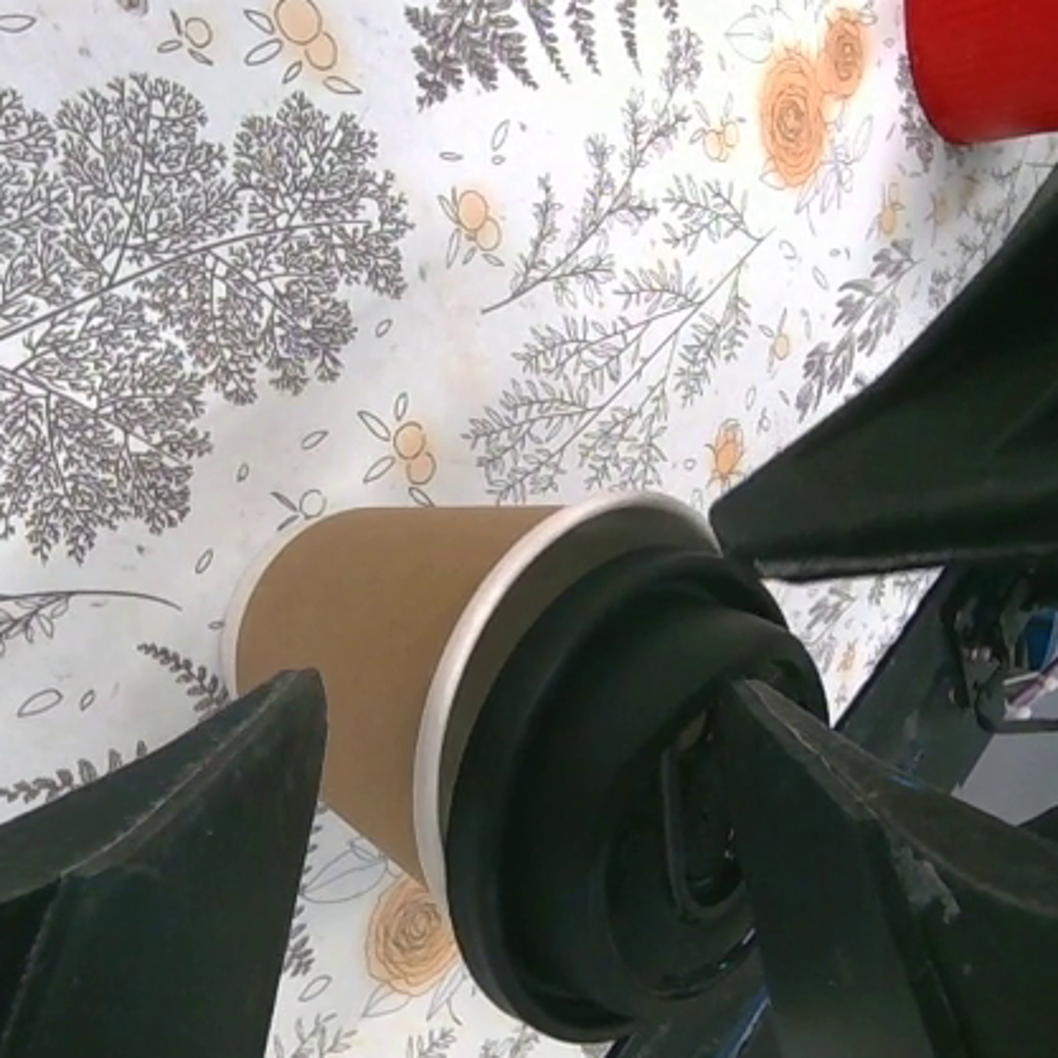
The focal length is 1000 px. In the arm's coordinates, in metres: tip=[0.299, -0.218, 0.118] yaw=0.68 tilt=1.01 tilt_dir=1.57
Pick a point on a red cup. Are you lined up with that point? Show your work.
Red cup: at (1026, 46)
Spot straight below the gripper: (521, 697)
Gap right in the picture ≈ 0.303 m
Gap up in the picture ≈ 0.179 m
Picture right, in the arm's axes = (cos(yaw), sin(yaw)) = (cos(0.68), sin(0.68)) = (0.778, 0.629)
Picture up, in the arm's axes = (-sin(yaw), cos(yaw)) = (-0.629, 0.778)
Move = gap right × picture right + gap up × picture up = 0.303 × (0.778, 0.629) + 0.179 × (-0.629, 0.778) = (0.123, 0.330) m
New position = tip + move = (0.299, -0.218) + (0.123, 0.330) = (0.422, 0.112) m
Distance to move = √(0.123² + 0.330²) = 0.352 m
Lined up (within 0.02 m)? 0.352 ≥ 0.02, so no
